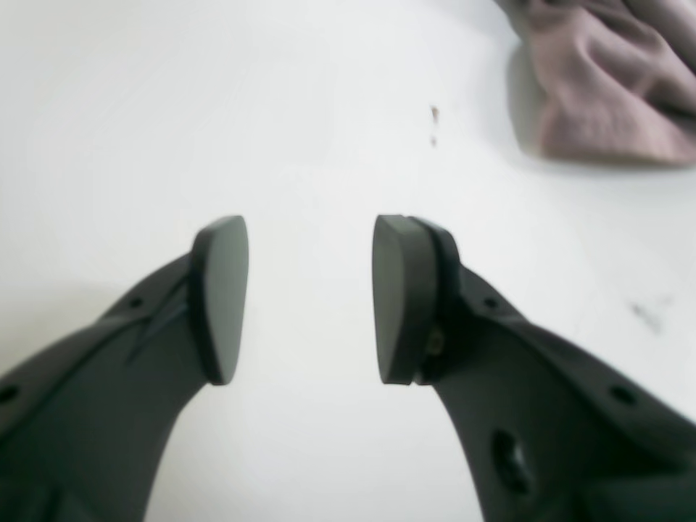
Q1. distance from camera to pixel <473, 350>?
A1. 8.1 centimeters from the camera.

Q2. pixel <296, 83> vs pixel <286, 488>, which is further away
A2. Pixel <296, 83> sits farther back.

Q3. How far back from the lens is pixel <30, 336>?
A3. Estimated at 17.0 centimeters.

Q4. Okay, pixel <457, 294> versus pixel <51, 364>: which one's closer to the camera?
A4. Going with pixel <51, 364>.

